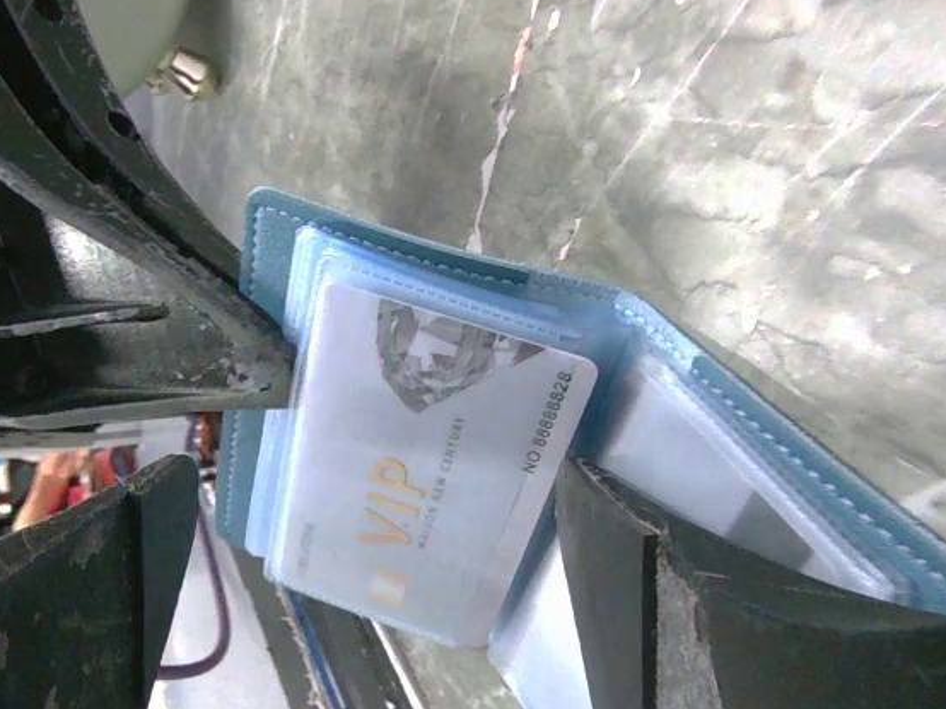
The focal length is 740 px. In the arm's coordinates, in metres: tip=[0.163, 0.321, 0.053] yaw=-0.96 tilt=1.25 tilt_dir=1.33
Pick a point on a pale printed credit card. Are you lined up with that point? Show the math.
Pale printed credit card: pixel (437, 404)
Where the gripper would land, going straight down: (422, 467)
Gap right in the picture ≈ 0.006 m
Gap up in the picture ≈ 0.014 m
Picture right, in the arm's axes = (cos(yaw), sin(yaw)) = (cos(-0.96), sin(-0.96)) = (0.574, -0.819)
Picture up, in the arm's axes = (-sin(yaw), cos(yaw)) = (0.819, 0.574)
Move = gap right · picture right + gap up · picture up = 0.006 · (0.574, -0.819) + 0.014 · (0.819, 0.574) = (0.015, 0.003) m
Goal = tip + move = (0.163, 0.321) + (0.015, 0.003) = (0.178, 0.324) m
Length of the move = √(0.015² + 0.003²) = 0.015 m
Lined up (within 0.02 m)? 0.015 < 0.02, so yes
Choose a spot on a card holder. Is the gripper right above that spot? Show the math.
Card holder: pixel (685, 433)
Where the gripper would land, going straight down: (422, 467)
Gap right in the picture ≈ 0.043 m
Gap up in the picture ≈ 0.010 m
Picture right, in the arm's axes = (cos(yaw), sin(yaw)) = (cos(-0.96), sin(-0.96)) = (0.574, -0.819)
Picture up, in the arm's axes = (-sin(yaw), cos(yaw)) = (0.819, 0.574)
Move = gap right · picture right + gap up · picture up = 0.043 · (0.574, -0.819) + 0.010 · (0.819, 0.574) = (0.033, -0.029) m
Goal = tip + move = (0.163, 0.321) + (0.033, -0.029) = (0.196, 0.292) m
Length of the move = √(0.033² + (-0.029)²) = 0.044 m
Lined up (within 0.02 m)? 0.044 ≥ 0.02, so no
